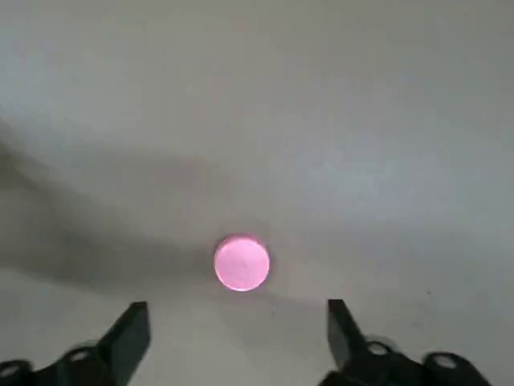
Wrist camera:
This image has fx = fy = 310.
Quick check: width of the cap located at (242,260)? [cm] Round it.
4 centimeters
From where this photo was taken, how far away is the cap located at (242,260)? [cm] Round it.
23 centimeters
